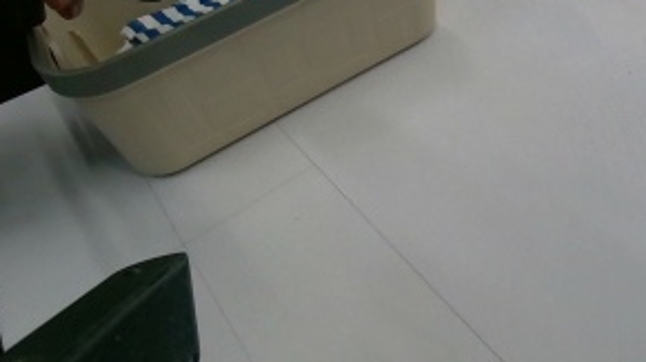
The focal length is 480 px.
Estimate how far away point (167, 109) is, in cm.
27.9
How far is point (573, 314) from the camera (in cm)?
22.2
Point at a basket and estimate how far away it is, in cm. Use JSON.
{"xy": [249, 49], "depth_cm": 28.2}
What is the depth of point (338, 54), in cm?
32.3
